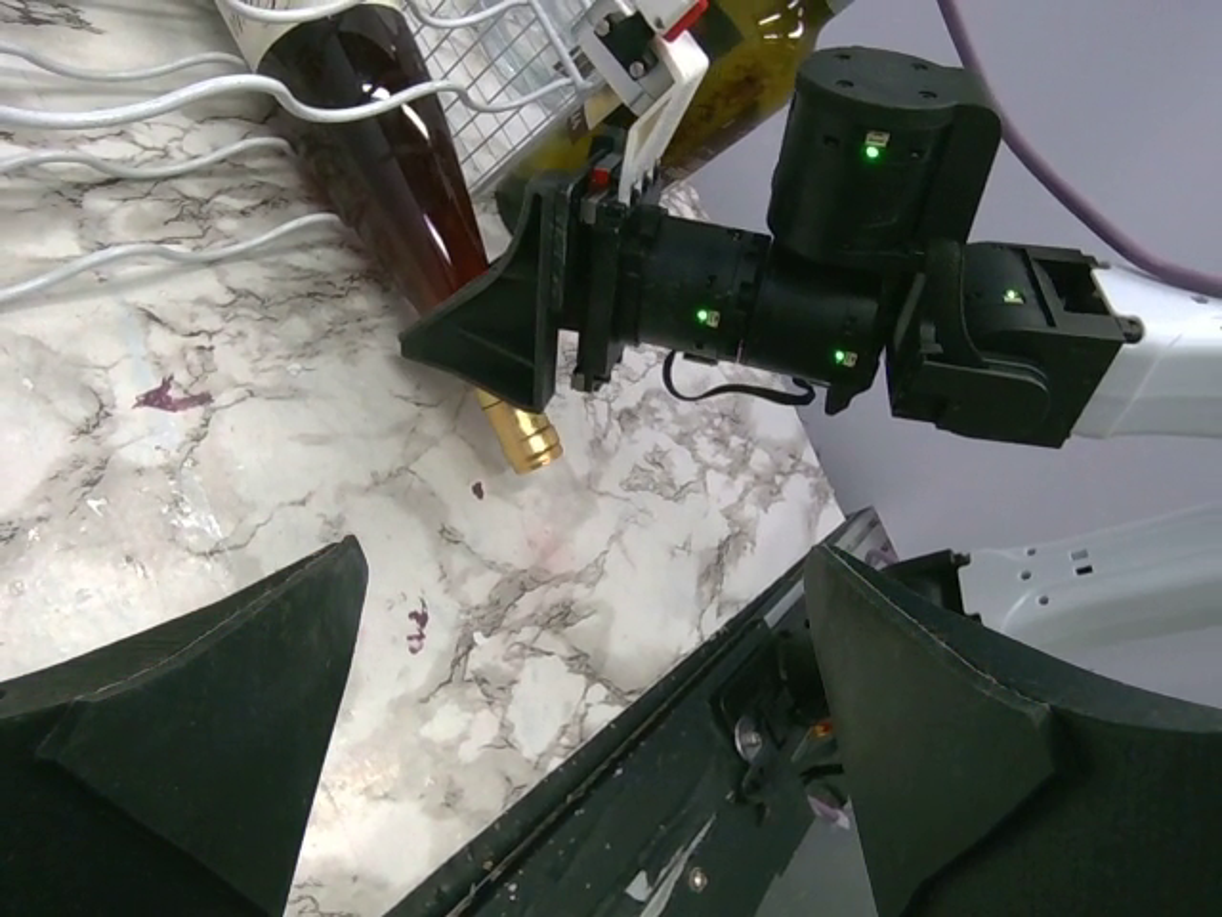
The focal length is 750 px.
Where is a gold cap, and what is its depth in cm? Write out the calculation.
Pixel: (527, 438)
Opposite edges: (497, 435), (540, 413)
Size in pixels = √((540 − 497)² + (435 − 413)²) = 48 px
Real size ≈ 2.4 cm
Distance from the camera = focal length × real size ÷ size in pixels = 750 × 2.4 ÷ 48 = 37.5 cm
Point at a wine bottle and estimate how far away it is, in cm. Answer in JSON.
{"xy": [388, 172], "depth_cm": 34.1}
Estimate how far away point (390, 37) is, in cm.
34.0
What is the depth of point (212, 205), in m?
0.325
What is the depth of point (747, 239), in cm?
29.8
